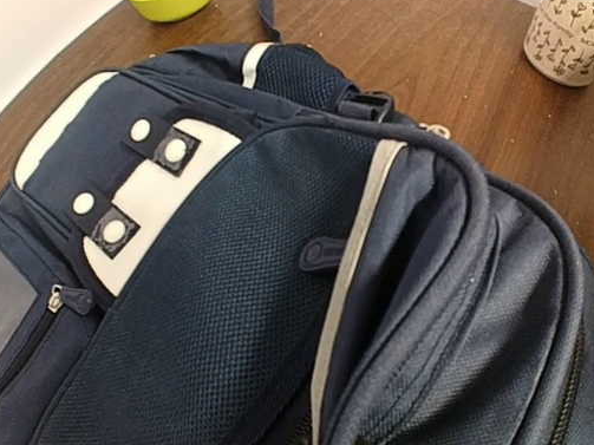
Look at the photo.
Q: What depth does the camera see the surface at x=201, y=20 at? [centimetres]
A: 42.2 centimetres
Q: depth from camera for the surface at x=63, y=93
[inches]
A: 15.4 inches
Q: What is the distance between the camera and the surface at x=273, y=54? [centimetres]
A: 25.6 centimetres
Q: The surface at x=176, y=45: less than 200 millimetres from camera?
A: No
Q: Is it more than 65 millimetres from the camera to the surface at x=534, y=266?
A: Yes
